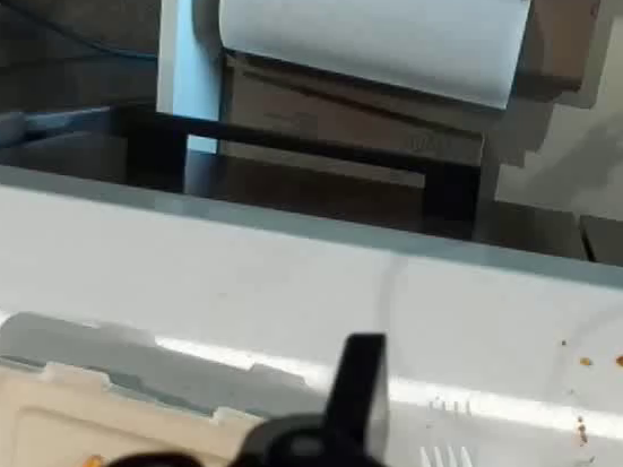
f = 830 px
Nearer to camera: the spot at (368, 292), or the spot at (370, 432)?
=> The spot at (370, 432).
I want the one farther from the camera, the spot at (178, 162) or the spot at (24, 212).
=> The spot at (178, 162).
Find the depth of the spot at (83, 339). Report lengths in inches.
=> Roughly 17.6in.
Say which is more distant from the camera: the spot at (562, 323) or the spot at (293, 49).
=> The spot at (293, 49).
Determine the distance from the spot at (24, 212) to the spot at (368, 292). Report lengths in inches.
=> Roughly 6.8in.
